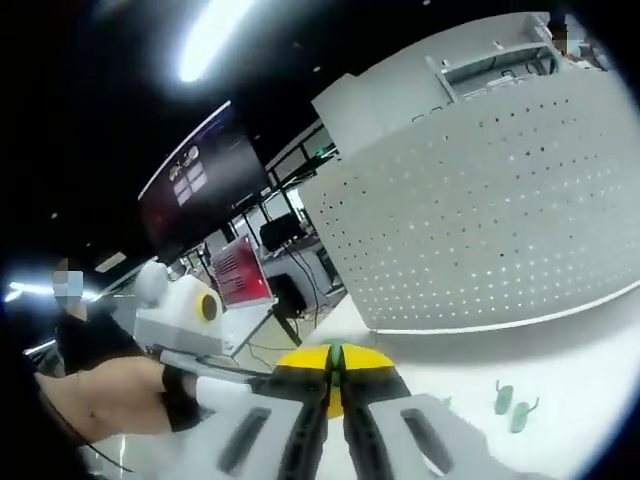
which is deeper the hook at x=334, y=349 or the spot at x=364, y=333 the spot at x=364, y=333
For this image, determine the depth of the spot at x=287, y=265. 268.6 cm
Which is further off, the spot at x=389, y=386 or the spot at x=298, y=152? the spot at x=298, y=152
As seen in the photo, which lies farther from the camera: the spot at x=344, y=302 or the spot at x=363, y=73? the spot at x=363, y=73
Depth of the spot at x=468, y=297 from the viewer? 29.8 cm
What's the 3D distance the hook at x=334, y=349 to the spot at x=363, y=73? 317.4 cm
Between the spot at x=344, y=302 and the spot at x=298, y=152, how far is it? 404.0 cm
